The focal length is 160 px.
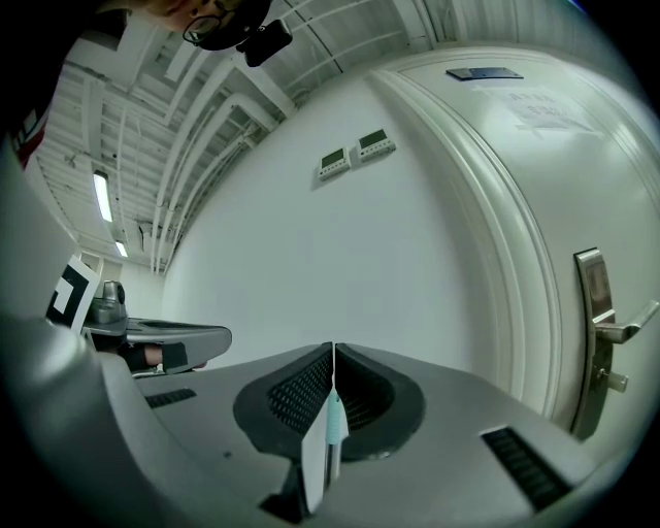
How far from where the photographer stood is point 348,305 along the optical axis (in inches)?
10.20

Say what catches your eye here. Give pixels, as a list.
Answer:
- mop (333, 419)

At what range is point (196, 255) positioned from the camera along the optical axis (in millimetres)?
977

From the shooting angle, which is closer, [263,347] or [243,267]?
[263,347]

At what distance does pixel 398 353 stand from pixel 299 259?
0.874 feet

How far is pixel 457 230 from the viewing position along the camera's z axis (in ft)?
0.642

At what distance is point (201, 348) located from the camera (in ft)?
0.310

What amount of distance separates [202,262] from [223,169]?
42.69 inches

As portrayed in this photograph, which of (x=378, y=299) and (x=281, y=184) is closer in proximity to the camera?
(x=378, y=299)

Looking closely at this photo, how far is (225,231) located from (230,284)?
1.112 feet

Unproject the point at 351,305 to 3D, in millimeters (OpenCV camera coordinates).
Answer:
(34, 70, 256)

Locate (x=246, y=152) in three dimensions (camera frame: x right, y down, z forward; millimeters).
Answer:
(-692, -925, 1020)

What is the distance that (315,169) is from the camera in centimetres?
41.9

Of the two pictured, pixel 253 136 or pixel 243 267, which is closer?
pixel 243 267

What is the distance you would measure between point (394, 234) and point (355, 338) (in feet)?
0.605

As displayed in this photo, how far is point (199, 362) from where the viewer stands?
3.52 inches

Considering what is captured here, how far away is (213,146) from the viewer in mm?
1087

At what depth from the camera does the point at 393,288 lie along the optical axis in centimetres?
22.8
